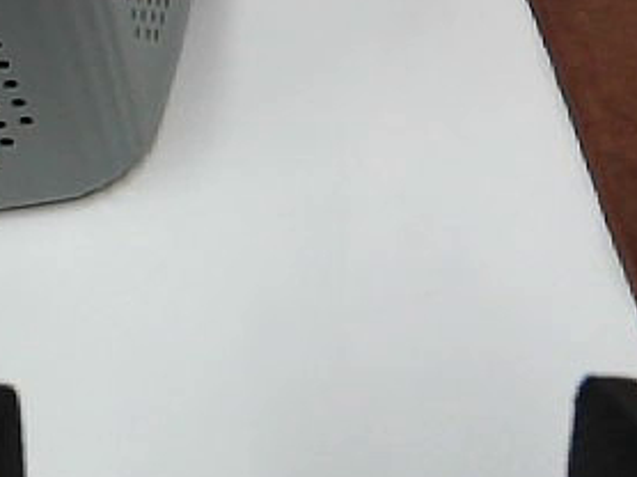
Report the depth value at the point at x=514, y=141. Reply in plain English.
The point at x=514, y=141 sits 19 in from the camera.
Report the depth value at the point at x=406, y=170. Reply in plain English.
The point at x=406, y=170 sits 18 in from the camera.
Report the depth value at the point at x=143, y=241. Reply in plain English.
The point at x=143, y=241 sits 18 in from the camera.
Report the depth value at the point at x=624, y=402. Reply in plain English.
The point at x=624, y=402 sits 4 in from the camera.
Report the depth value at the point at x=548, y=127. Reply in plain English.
The point at x=548, y=127 sits 19 in from the camera.
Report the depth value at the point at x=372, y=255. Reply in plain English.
The point at x=372, y=255 sits 17 in from the camera.
